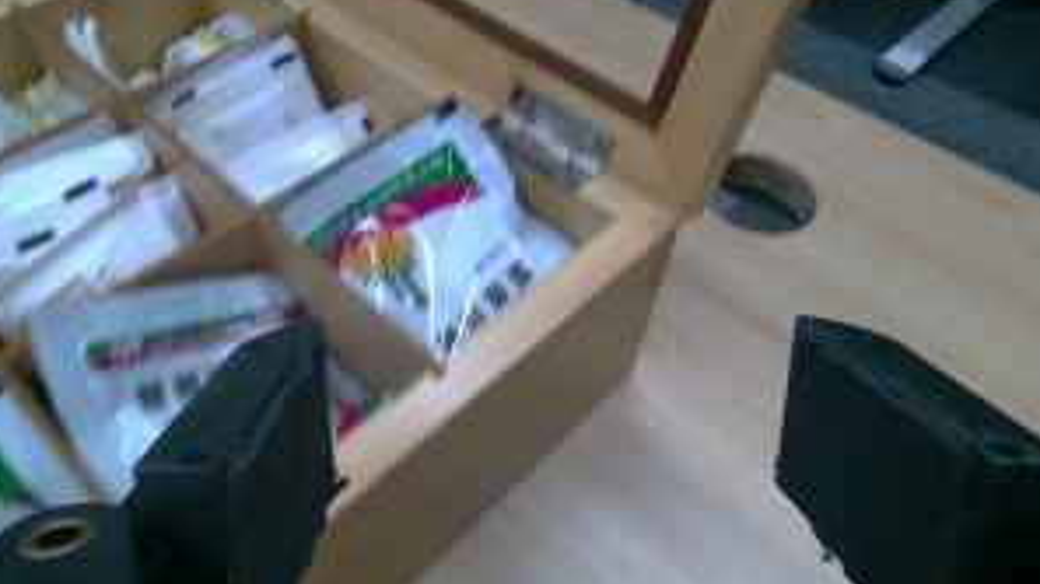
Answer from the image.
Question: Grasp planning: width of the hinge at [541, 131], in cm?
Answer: 1.8 centimeters

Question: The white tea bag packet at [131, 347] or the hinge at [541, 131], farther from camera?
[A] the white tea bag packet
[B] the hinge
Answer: [B]

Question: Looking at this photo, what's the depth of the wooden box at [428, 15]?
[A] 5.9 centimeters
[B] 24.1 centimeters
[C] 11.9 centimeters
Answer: [B]

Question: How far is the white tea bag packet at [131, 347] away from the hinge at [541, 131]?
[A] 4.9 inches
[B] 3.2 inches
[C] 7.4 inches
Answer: [A]

